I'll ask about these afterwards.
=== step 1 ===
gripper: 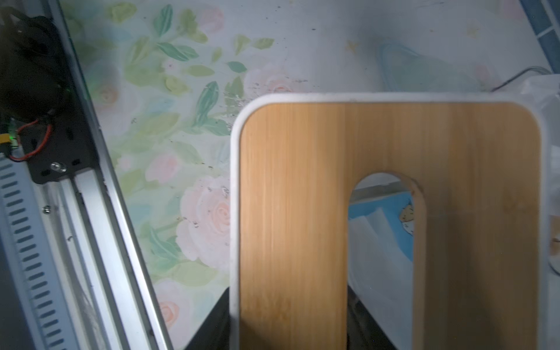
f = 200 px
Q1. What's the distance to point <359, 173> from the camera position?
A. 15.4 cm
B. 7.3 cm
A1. B

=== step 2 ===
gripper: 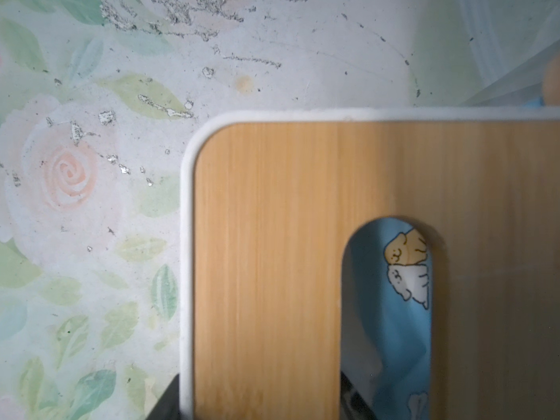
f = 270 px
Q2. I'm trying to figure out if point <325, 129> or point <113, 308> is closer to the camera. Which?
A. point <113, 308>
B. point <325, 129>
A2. B

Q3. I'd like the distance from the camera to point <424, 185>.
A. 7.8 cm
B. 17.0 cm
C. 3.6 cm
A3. A

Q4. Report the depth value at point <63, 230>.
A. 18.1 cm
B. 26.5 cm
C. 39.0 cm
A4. A

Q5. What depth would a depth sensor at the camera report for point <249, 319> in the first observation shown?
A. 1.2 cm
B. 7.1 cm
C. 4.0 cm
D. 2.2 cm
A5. B

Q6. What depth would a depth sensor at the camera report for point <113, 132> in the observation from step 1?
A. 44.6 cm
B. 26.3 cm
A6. B

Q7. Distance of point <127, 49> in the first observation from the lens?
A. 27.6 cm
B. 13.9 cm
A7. A

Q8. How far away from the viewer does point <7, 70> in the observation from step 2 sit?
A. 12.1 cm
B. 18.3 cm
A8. B

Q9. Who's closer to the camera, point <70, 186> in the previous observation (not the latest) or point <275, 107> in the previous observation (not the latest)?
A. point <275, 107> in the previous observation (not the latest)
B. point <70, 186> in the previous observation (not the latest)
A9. A

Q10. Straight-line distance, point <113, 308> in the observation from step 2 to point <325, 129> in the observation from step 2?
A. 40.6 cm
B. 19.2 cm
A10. B

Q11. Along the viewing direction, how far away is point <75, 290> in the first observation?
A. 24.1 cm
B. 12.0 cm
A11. A

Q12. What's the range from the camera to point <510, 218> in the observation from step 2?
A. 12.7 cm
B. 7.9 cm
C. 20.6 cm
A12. B

